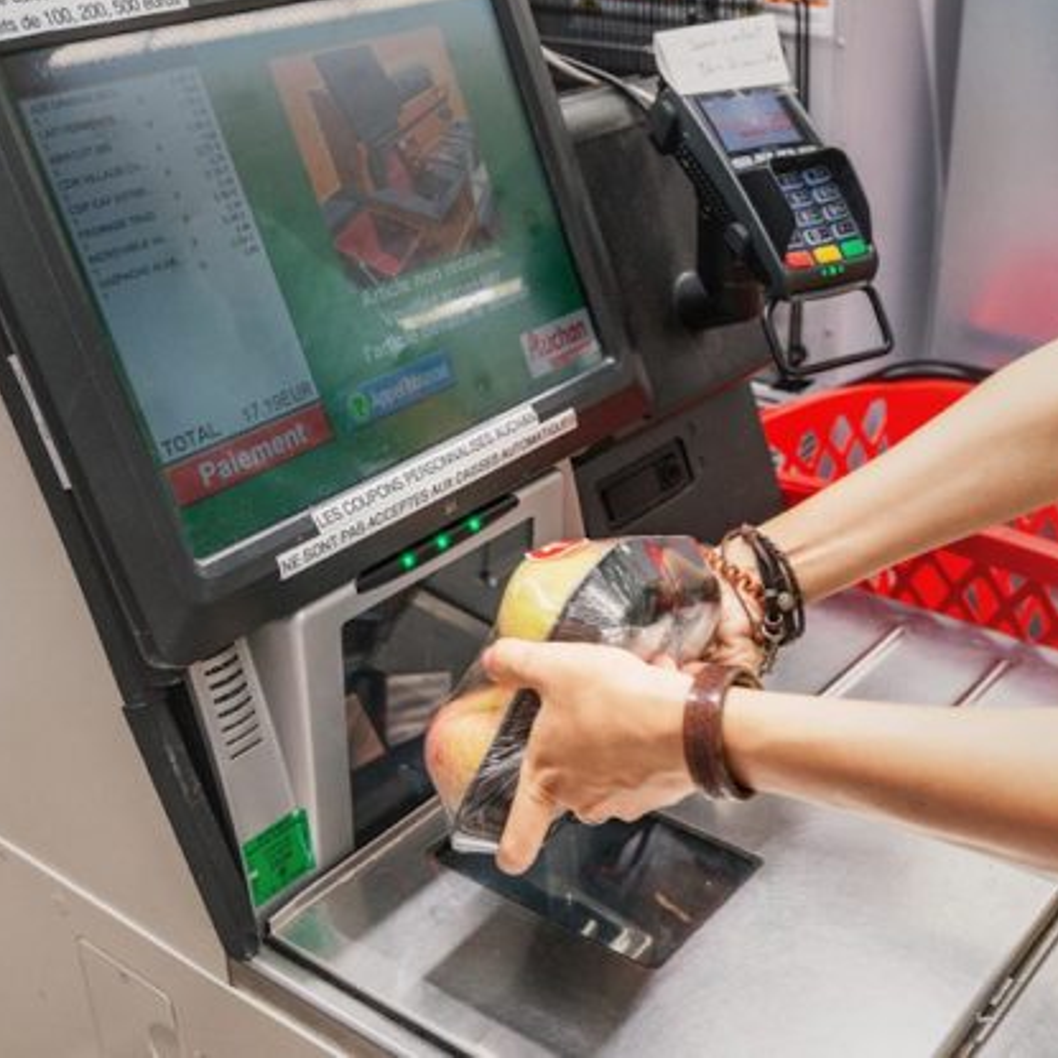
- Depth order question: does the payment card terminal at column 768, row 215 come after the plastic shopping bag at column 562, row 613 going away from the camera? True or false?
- True.
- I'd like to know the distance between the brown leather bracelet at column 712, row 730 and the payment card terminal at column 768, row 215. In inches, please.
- The distance from the brown leather bracelet at column 712, row 730 to the payment card terminal at column 768, row 215 is 16.5 in.
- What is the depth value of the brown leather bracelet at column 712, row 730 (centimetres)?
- The estimated depth of the brown leather bracelet at column 712, row 730 from the camera is 96.4 cm.
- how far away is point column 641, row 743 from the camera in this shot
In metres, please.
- From the viewpoint of this photo, point column 641, row 743 is 0.983 m away.
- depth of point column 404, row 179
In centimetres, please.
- Point column 404, row 179 lies at roughly 113.1 cm from the camera.
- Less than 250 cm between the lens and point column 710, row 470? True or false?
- True.
